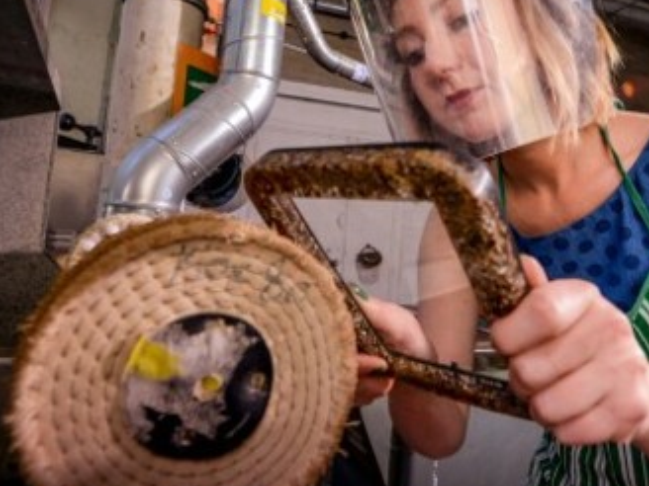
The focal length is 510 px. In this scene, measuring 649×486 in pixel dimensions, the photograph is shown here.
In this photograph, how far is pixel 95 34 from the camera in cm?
471

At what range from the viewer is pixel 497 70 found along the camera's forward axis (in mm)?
1028

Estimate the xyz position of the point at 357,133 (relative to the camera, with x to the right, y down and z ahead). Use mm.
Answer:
(408, -1309, 5890)

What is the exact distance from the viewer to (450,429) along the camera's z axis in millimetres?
1202

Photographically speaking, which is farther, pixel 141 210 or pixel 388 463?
pixel 388 463

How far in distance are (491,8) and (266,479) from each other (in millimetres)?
990

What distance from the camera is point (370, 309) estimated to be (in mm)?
917

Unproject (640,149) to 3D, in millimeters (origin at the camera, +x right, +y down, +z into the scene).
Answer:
(693, -206, 1044)

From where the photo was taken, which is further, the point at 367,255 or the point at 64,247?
the point at 367,255

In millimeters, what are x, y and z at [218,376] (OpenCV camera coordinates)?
(-108, 137, 574)

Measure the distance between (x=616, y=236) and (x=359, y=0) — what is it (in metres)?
0.89

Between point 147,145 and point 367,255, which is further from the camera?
point 367,255

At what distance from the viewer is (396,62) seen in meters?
1.30

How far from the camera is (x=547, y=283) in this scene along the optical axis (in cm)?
54

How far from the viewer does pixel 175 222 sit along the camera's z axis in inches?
21.2

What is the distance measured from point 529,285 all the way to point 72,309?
46 cm

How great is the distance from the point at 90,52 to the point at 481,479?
15.1ft

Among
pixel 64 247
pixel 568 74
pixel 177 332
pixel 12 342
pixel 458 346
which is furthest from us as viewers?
pixel 64 247

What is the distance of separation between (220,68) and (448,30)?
1920mm

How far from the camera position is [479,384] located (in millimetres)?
629

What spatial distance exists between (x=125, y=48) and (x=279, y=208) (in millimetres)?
2238

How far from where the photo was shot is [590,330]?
0.54m

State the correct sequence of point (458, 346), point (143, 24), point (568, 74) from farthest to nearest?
point (143, 24)
point (458, 346)
point (568, 74)
